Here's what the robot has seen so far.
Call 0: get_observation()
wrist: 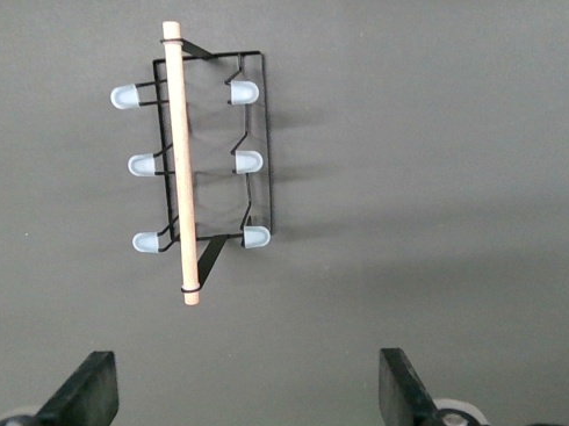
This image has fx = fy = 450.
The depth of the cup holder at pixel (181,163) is 37.3 centimeters.
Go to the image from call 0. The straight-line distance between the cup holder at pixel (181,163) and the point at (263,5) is 26.5 centimeters.
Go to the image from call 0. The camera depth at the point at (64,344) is 63.1 centimeters.
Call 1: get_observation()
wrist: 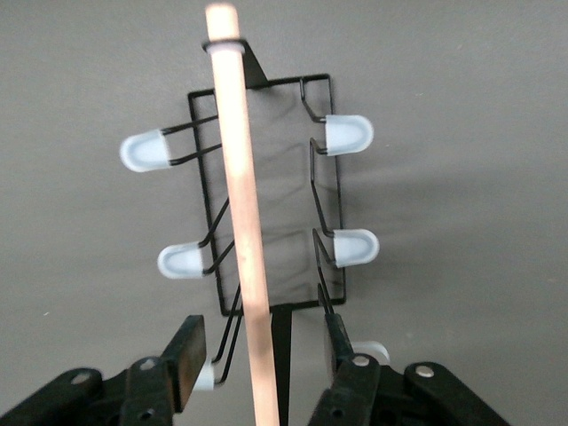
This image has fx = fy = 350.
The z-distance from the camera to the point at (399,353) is 38.4 centimeters.
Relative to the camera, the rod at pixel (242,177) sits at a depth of 14.8 centimeters.
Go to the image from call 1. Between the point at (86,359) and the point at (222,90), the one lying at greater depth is the point at (86,359).
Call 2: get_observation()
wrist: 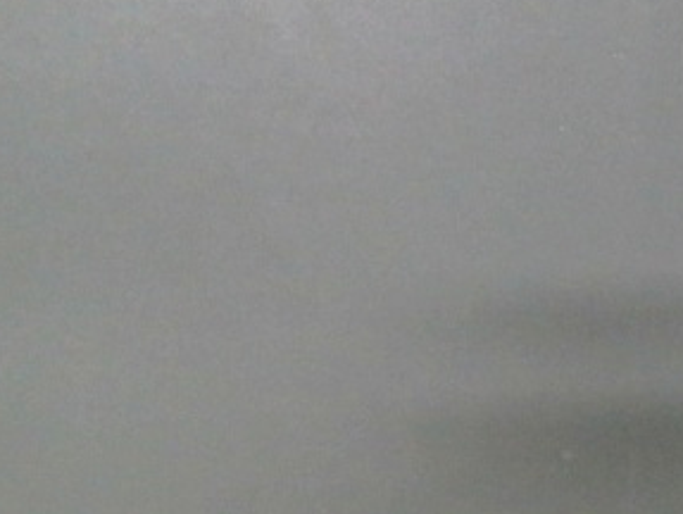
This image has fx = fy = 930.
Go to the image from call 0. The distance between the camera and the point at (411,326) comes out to 61.9 centimeters.
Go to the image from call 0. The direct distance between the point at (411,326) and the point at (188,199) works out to 38.7 centimeters.
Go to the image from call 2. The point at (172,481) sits 62.4 centimeters from the camera.
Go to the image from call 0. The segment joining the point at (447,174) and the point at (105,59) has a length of 45.0 centimeters.
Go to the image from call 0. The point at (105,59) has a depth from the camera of 54.5 centimeters.
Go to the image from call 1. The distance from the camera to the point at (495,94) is 32.1 centimeters.
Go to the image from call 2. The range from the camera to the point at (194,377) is 60.8 centimeters.
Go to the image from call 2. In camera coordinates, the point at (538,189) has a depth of 55.5 centimeters.
